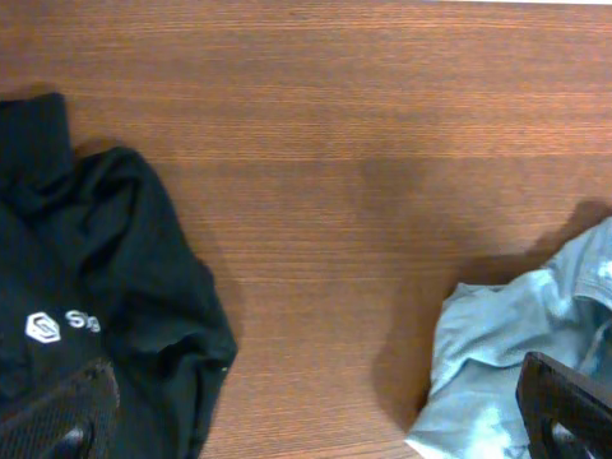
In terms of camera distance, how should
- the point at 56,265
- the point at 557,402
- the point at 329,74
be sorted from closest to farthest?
the point at 557,402
the point at 56,265
the point at 329,74

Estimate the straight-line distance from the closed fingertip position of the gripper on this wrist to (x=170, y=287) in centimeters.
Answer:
24.4

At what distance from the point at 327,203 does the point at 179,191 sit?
125 millimetres

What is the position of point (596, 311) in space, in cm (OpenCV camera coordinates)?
(23.1, 6.5, 31.8)

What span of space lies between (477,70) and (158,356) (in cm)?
36.5

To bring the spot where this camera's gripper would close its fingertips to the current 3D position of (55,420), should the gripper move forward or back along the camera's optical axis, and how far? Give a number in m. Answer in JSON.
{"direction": "back", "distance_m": 0.020}

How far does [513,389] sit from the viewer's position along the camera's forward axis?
0.942 ft

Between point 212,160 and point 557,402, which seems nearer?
point 557,402

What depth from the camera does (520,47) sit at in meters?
0.378

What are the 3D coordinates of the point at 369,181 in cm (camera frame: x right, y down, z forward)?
(5.5, -4.2, 36.0)

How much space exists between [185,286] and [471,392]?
225mm

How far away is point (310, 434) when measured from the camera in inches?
13.39

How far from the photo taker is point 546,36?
0.381 metres

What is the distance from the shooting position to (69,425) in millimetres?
79

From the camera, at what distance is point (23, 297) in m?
0.264

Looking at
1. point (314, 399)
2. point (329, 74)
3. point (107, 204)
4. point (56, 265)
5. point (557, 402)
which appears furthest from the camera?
point (329, 74)

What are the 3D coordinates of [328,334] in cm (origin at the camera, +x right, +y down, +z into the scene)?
(1.9, 8.8, 34.8)

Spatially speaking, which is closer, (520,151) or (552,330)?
(552,330)

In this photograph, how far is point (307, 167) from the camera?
0.359 meters

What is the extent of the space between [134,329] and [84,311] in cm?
3.5

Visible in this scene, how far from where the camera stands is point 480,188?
36.5cm

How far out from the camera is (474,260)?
1.181 feet

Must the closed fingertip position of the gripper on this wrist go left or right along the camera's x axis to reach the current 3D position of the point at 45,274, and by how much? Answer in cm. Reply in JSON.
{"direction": "left", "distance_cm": 17.1}

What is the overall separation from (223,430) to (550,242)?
1.069ft

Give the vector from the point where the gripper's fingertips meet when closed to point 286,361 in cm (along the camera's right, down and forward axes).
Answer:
(-1.9, 7.6, 24.9)

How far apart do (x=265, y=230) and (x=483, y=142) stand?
0.212 m

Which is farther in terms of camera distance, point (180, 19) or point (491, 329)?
point (180, 19)
